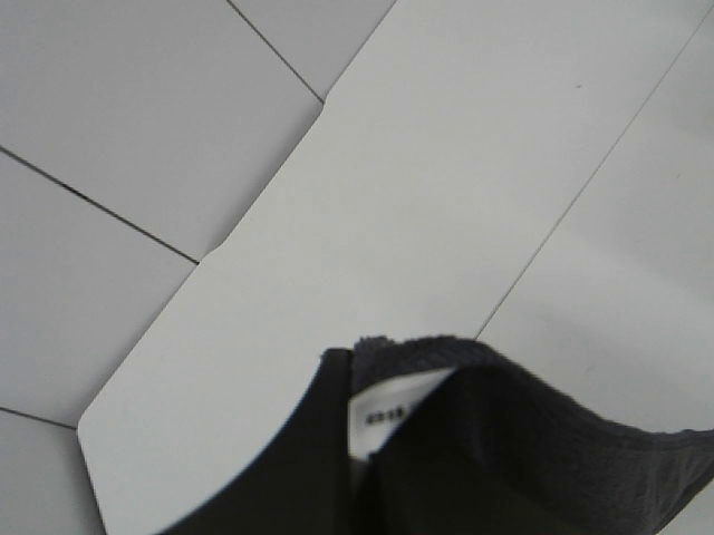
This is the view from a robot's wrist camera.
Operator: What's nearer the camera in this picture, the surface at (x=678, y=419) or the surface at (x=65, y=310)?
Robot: The surface at (x=678, y=419).
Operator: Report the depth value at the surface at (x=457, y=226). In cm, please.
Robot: 75.4 cm.
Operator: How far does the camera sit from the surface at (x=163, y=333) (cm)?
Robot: 105.4 cm.
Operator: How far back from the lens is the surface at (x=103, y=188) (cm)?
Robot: 91.6 cm.
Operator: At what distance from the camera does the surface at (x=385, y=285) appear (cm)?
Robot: 78.1 cm.
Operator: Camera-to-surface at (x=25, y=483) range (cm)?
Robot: 85.5 cm.
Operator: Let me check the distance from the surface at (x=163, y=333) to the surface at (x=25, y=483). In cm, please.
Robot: 31.5 cm.
